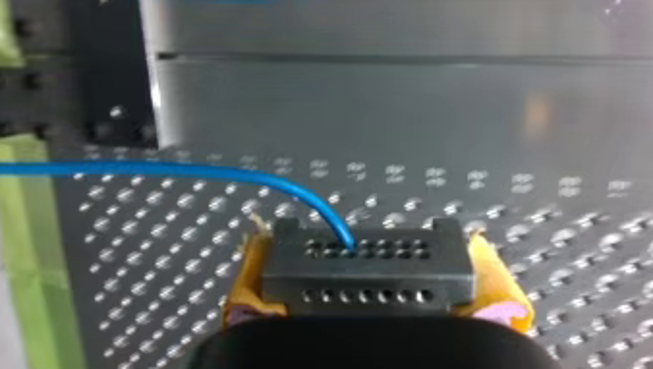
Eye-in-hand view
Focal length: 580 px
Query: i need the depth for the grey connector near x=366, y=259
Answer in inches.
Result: 4.6
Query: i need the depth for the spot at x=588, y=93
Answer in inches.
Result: 9.5
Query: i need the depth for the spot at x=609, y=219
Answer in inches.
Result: 10.0
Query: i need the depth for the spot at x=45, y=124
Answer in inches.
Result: 13.7
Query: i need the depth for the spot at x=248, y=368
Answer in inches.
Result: 3.0
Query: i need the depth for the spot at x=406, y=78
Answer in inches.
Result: 10.5
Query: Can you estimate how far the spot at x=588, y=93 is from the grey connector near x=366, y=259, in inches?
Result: 6.7
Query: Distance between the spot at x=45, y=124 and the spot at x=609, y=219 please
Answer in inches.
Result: 12.1
